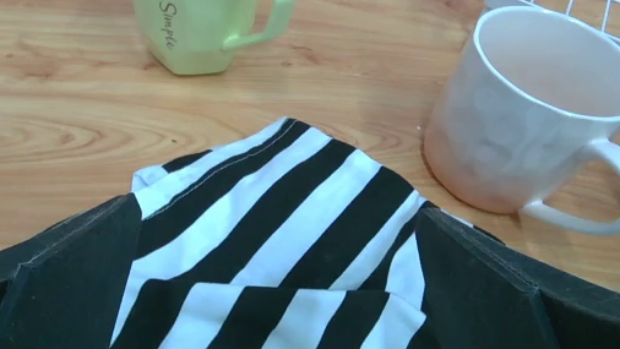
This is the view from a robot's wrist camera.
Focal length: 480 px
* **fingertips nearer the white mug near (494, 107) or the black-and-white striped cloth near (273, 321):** the black-and-white striped cloth
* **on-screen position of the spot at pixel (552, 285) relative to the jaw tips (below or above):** below
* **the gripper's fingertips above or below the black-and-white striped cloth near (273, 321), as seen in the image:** above
